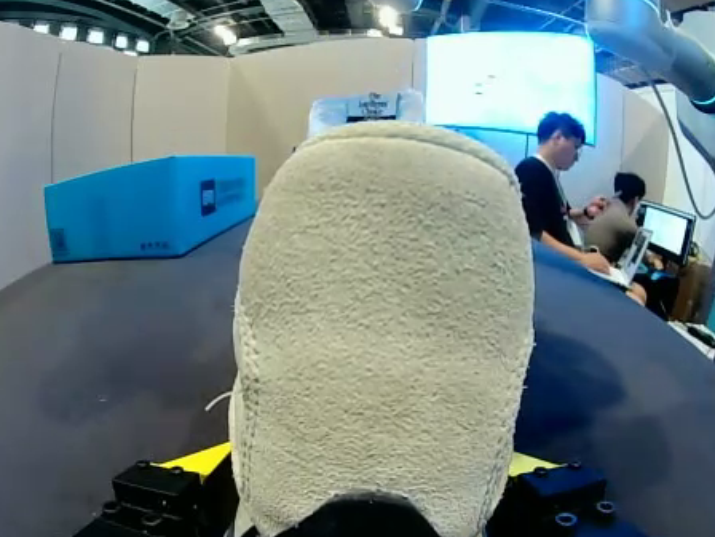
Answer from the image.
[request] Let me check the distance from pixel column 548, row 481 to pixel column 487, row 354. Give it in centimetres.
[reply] Just about 4.1 centimetres.
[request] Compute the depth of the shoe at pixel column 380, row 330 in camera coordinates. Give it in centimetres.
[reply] Around 6.0 centimetres.
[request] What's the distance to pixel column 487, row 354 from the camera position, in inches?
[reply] I'd say 2.3 inches.
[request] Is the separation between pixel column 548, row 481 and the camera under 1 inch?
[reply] No
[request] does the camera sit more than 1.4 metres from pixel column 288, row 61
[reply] Yes
